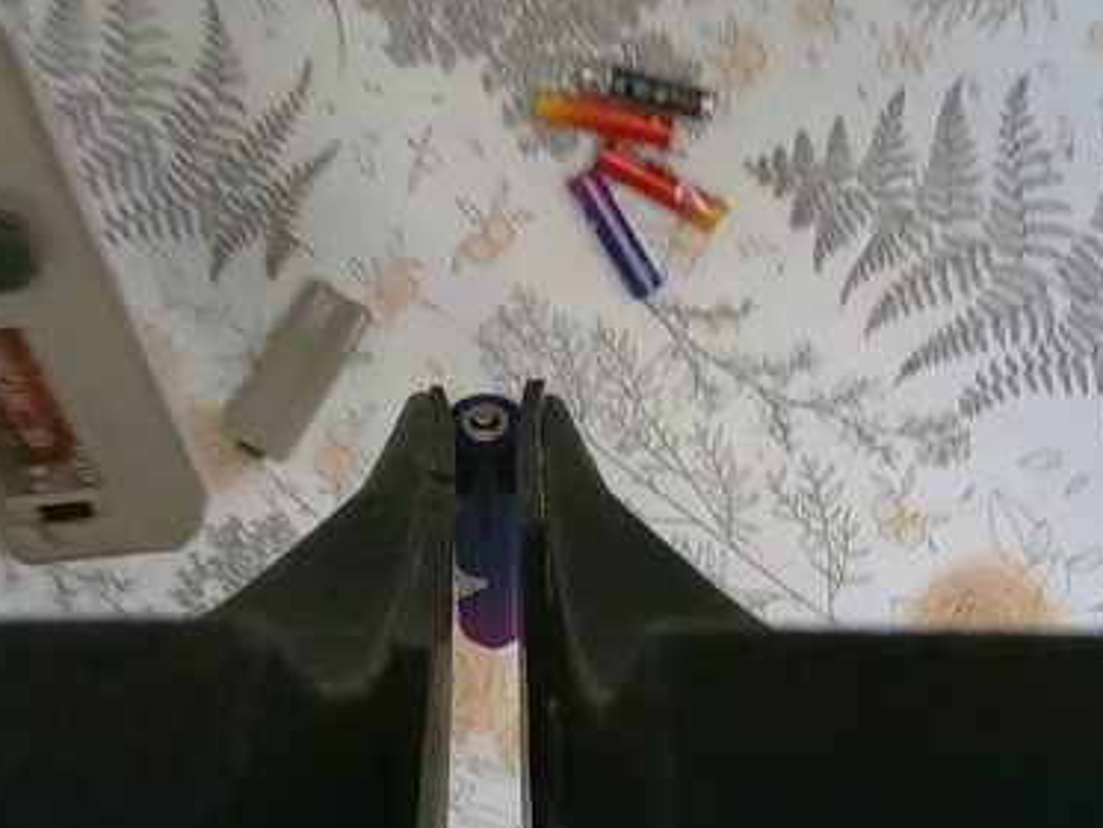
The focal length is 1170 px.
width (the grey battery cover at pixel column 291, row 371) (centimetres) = 2.6
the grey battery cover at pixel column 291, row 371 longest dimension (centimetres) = 5.8
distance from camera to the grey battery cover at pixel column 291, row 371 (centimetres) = 37.0
